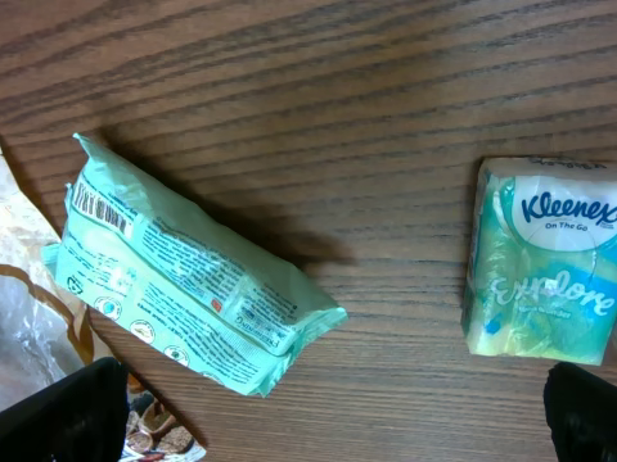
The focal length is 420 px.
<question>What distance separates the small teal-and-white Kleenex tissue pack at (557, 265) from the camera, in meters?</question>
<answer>Looks like 0.133 m.</answer>
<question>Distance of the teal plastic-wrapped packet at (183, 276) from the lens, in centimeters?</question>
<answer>Approximately 17.2 cm.</answer>
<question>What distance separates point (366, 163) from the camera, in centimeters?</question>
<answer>Estimated at 16.2 cm.</answer>
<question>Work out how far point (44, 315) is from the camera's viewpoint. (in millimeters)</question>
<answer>217 mm.</answer>
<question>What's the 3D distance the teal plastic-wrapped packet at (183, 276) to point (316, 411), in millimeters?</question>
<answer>My estimate is 115 mm.</answer>
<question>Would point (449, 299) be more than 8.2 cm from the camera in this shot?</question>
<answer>Yes.</answer>
